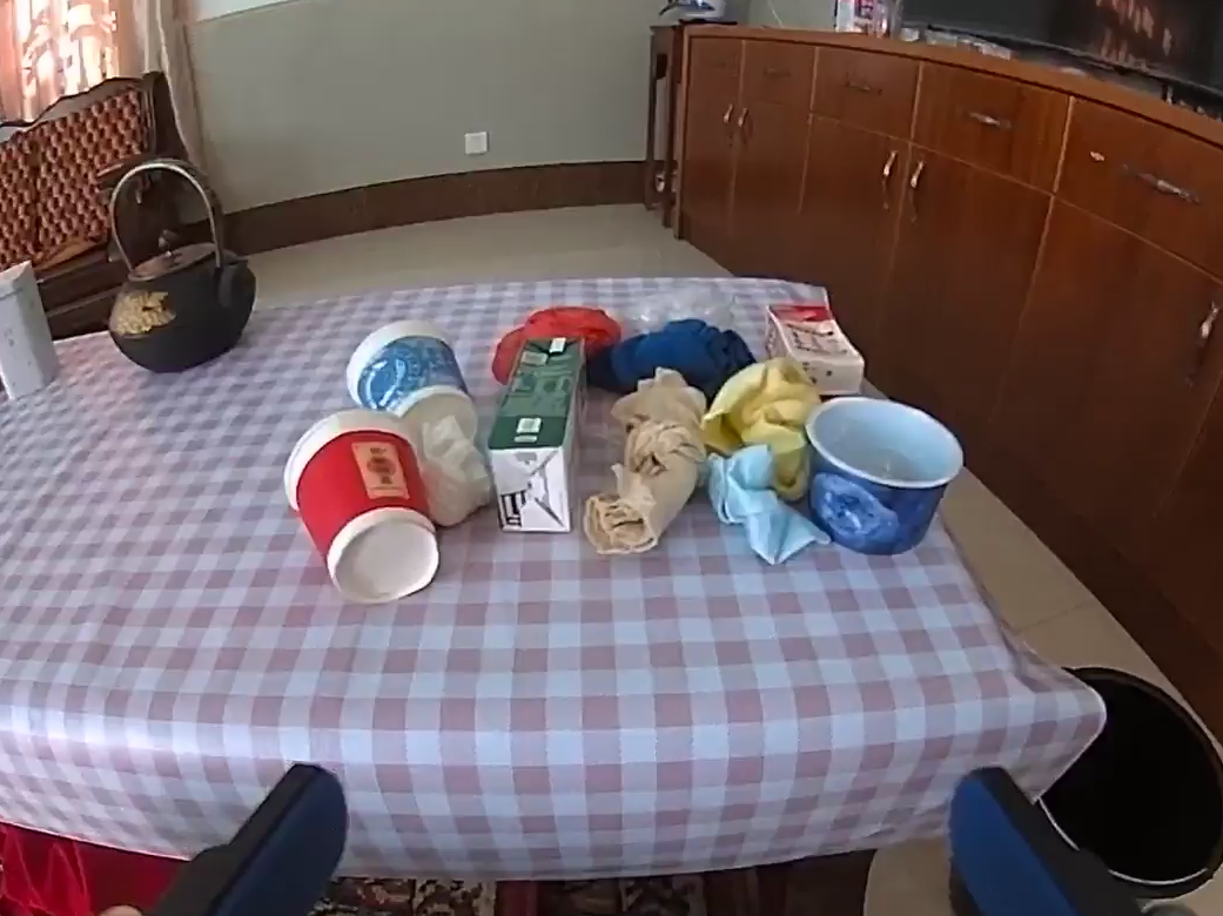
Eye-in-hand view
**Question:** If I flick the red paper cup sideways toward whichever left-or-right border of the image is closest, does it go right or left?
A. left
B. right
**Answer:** A

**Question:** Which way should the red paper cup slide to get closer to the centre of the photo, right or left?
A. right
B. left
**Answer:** A

